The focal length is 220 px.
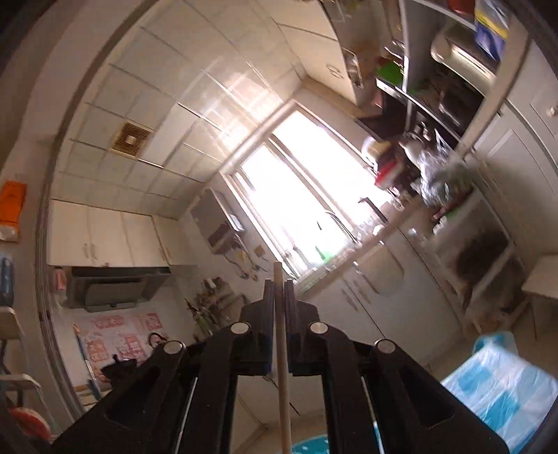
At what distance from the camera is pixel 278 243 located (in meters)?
1.846

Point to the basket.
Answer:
[310, 447]

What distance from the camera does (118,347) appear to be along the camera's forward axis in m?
1.185

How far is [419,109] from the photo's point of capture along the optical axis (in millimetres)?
783

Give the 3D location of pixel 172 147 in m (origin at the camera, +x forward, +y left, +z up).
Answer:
(1.564, 0.908, 0.744)

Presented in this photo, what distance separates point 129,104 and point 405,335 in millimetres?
2138

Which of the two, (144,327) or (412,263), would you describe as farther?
(144,327)

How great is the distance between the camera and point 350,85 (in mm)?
1221

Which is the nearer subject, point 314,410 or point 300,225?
point 314,410

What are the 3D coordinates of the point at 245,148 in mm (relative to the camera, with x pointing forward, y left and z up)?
(2058, 342, 877)

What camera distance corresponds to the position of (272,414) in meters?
1.096

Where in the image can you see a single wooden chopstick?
(282, 367)

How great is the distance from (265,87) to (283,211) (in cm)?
115.1

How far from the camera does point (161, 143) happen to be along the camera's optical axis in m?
1.454

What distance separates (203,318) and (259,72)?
2272 millimetres

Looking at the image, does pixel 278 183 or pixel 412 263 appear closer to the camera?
pixel 412 263

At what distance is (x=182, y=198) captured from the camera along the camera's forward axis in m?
2.158

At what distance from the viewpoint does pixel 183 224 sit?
7.564ft

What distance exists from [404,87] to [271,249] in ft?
4.977
